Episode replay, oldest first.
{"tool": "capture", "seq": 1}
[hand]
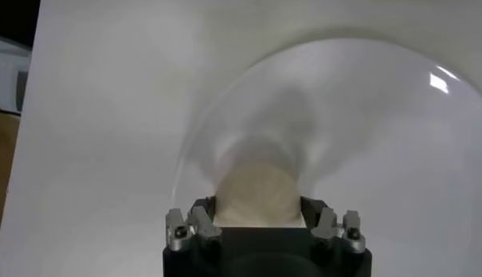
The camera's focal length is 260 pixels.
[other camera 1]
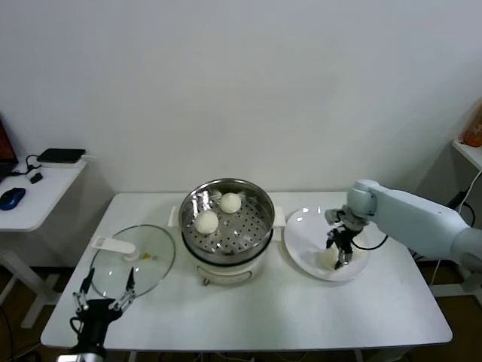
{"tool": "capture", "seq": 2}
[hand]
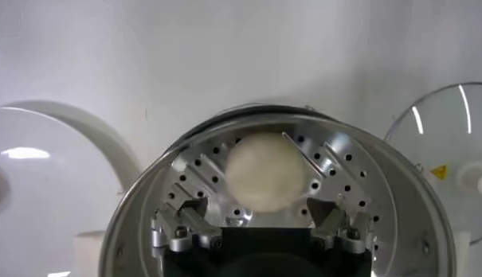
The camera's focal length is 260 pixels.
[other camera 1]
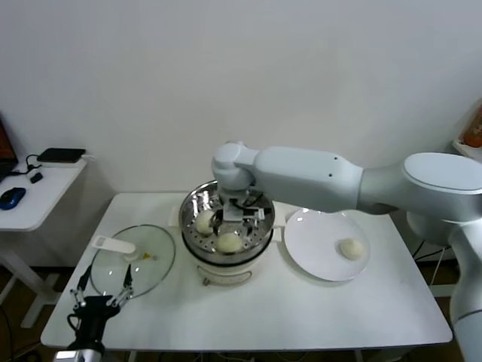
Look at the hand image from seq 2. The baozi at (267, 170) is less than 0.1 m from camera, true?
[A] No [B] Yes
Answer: A
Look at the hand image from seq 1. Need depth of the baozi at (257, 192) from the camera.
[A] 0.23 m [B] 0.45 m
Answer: A
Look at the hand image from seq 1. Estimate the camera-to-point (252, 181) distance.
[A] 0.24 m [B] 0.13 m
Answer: A
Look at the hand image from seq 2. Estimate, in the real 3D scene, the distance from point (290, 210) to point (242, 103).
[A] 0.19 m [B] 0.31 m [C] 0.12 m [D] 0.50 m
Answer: A
